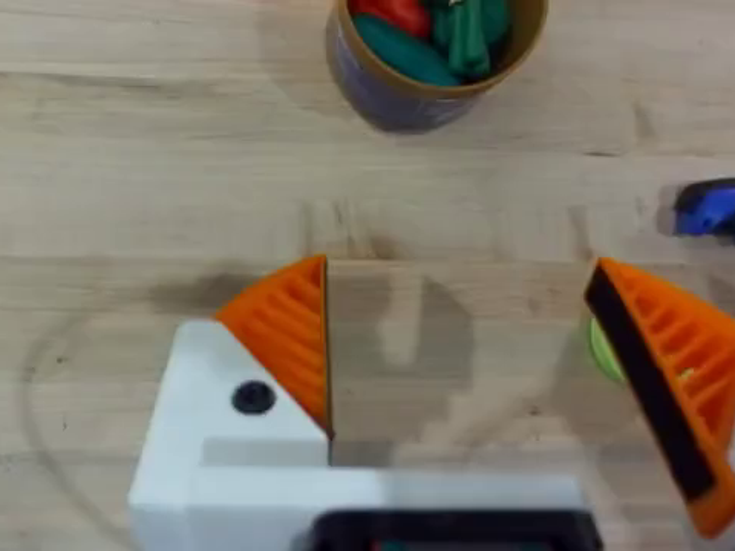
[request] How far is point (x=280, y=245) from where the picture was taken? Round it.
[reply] Roughly 17 in
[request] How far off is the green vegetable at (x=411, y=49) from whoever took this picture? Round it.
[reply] Roughly 15 in
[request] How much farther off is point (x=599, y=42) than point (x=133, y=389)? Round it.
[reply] Roughly 4 in
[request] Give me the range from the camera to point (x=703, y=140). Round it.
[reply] Roughly 20 in
